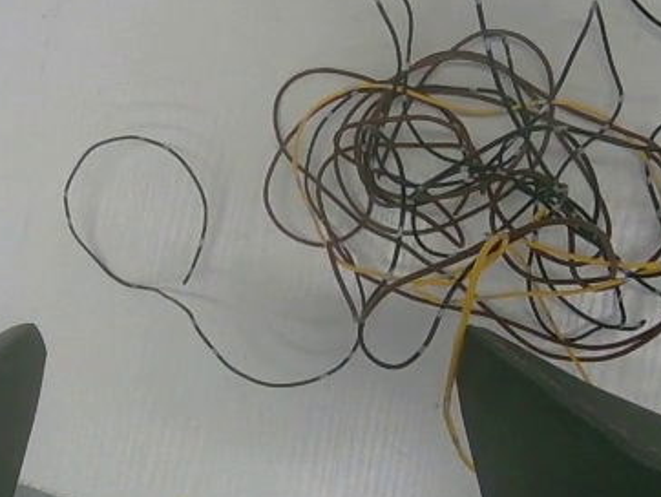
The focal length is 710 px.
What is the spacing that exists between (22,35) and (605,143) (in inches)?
10.39

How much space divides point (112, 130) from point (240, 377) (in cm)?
12.7

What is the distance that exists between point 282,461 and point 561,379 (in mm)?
208

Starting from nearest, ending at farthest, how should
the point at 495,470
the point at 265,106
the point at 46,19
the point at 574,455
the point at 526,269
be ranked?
1. the point at 574,455
2. the point at 495,470
3. the point at 526,269
4. the point at 265,106
5. the point at 46,19

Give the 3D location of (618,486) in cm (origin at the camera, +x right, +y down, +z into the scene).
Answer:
(3.4, 2.8, 8.8)

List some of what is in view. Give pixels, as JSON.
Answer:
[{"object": "cables", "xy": [484, 183]}]

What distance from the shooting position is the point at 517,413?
11.9 cm

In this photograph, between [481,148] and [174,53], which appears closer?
[481,148]

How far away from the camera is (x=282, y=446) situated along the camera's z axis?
302 mm

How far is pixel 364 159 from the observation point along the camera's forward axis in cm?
29.7

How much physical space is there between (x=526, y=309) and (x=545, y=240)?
27 millimetres

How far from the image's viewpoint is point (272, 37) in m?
0.306

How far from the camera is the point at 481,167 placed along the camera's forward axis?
287 mm

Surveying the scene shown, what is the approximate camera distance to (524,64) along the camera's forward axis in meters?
0.286

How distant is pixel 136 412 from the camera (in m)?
0.316

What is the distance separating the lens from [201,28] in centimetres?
31.3

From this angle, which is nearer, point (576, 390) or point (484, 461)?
point (576, 390)

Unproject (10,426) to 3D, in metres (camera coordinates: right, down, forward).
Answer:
(-0.059, 0.033, 0.125)
